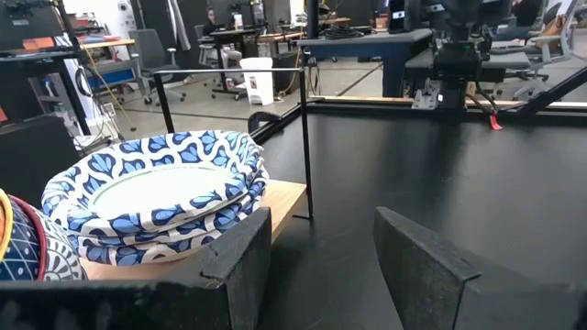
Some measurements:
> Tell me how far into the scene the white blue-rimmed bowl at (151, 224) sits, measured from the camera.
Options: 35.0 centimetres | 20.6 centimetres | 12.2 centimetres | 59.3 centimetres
20.6 centimetres
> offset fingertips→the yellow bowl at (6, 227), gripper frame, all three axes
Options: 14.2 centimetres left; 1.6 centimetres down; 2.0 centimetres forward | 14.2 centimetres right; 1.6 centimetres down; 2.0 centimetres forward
14.2 centimetres left; 1.6 centimetres down; 2.0 centimetres forward
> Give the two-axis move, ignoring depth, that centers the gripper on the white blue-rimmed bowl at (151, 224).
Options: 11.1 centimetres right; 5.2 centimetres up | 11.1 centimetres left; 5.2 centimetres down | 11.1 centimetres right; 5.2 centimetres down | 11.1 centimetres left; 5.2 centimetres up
11.1 centimetres left; 5.2 centimetres down
